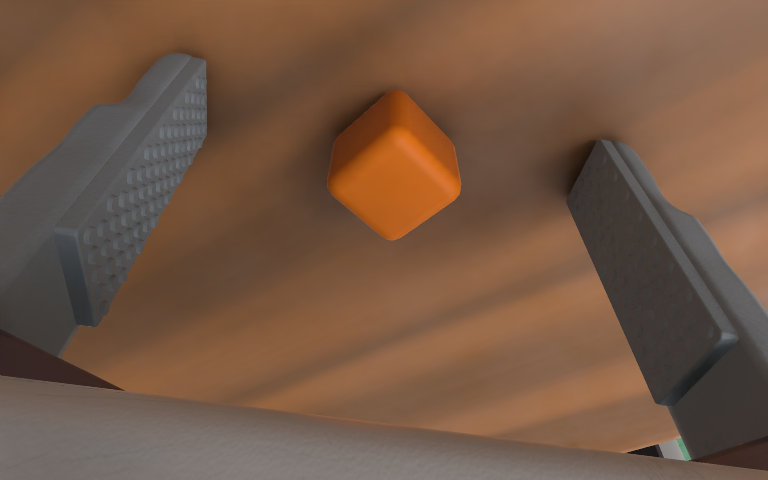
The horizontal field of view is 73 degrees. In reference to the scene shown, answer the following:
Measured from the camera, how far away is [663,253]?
0.355ft

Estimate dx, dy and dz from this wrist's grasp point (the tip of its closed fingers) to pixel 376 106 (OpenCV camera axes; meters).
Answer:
(-0.007, -0.006, -0.010)

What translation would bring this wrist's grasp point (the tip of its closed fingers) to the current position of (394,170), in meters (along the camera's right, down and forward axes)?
(-0.003, 0.012, -0.021)

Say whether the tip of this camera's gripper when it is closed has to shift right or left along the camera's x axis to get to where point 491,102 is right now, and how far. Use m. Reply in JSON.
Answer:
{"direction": "right", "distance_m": 0.024}

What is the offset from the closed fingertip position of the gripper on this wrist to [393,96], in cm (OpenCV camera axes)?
(-0.3, -0.8, -1.3)

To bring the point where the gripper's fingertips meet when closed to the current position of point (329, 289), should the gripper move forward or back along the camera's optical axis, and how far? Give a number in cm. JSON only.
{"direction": "forward", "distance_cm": 4.1}

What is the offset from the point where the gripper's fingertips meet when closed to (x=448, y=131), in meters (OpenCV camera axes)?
(0.013, -0.002, 0.001)

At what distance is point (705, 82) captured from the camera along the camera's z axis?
13.5 cm

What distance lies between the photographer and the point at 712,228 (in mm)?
165

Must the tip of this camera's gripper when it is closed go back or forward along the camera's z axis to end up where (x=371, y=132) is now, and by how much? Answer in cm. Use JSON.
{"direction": "back", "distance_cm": 1.9}

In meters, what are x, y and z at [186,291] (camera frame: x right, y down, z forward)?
(-0.070, 0.018, 0.186)

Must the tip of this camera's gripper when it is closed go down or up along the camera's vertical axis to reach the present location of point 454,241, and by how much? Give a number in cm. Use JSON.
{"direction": "down", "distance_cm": 2.9}

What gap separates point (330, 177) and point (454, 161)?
0.032 m

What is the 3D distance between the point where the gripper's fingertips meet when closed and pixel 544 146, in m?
0.040

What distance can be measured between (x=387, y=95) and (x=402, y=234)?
0.117ft

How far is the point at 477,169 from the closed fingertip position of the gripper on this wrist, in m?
0.025

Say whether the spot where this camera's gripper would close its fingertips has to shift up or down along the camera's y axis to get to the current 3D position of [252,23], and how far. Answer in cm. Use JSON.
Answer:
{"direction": "up", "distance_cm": 2.4}

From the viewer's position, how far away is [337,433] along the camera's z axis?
0.156 ft

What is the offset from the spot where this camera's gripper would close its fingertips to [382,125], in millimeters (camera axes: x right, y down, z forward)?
(-5, 2, -22)

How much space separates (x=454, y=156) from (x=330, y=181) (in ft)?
0.110
